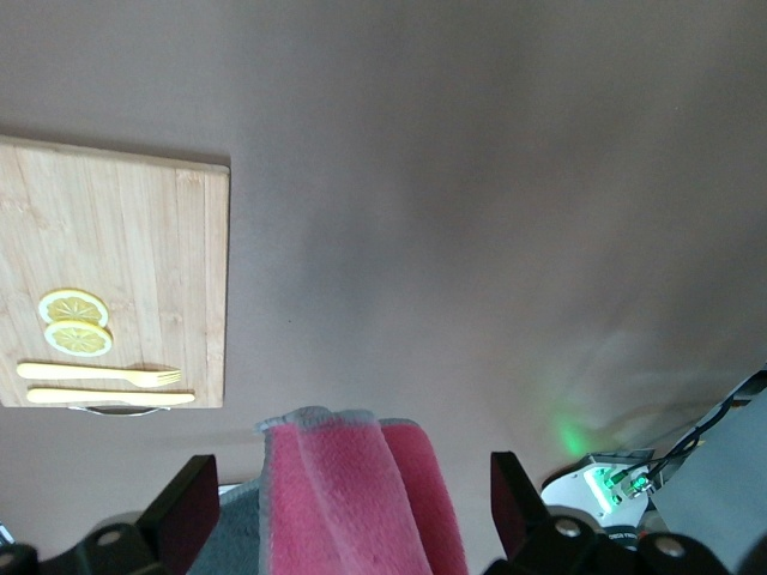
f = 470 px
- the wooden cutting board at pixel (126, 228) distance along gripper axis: 25.6 centimetres
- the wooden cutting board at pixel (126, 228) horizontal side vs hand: left
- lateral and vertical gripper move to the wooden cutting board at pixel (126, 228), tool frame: left by 21.6 centimetres / up by 8.5 centimetres
